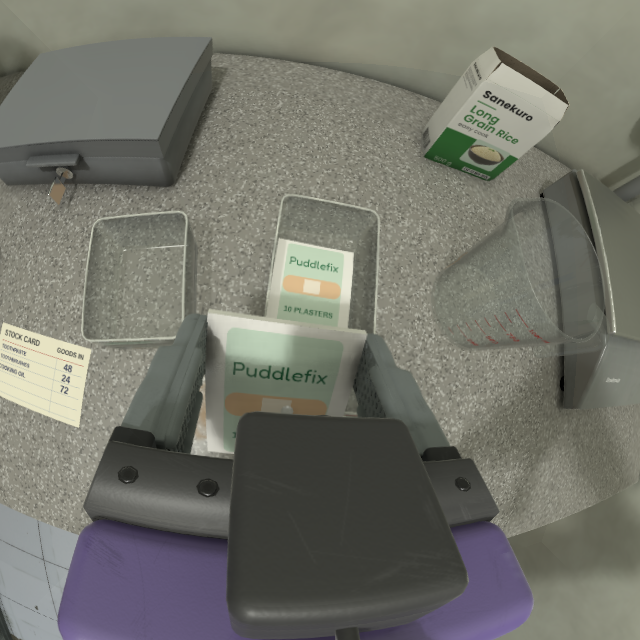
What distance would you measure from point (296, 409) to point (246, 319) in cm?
5.6

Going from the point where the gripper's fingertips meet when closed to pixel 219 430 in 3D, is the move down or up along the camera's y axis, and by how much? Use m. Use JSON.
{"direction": "down", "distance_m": 0.047}

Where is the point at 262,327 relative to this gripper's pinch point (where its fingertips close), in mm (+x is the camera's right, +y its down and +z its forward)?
(-8, -11, -13)

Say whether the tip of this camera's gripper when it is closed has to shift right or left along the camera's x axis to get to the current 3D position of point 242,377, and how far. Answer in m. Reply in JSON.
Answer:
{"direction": "left", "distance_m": 0.019}

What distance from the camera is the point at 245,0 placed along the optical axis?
0.864 feet

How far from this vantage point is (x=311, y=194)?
1.075 feet

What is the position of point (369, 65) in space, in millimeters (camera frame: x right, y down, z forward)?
(71, -363, 366)

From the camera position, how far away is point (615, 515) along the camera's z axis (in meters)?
0.417

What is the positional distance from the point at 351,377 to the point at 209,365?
2.71 inches

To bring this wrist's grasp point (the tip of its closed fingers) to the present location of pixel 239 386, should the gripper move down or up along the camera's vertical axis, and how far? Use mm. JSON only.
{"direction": "down", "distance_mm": 19}

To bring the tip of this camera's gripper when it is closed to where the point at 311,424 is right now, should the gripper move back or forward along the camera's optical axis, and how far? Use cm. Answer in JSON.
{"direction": "back", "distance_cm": 10.3}

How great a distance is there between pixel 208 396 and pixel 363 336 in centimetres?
8.2

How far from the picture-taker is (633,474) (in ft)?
1.243

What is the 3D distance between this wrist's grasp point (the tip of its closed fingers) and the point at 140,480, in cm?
10.5

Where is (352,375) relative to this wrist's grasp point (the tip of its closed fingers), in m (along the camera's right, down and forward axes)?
(0.034, 0.013, 0.002)

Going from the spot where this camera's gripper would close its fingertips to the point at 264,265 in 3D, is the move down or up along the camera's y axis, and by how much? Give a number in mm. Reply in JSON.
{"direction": "up", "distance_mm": 65}

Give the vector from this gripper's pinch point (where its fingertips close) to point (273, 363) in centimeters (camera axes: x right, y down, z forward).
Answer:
(-0.4, 0.6, -0.6)

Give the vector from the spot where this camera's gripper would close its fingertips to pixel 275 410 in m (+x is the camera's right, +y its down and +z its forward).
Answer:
(-0.005, 0.033, 0.007)

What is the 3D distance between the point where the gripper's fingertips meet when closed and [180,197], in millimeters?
234

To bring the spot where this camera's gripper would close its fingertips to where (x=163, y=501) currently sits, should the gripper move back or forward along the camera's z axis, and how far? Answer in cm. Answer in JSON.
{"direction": "back", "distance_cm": 10.4}
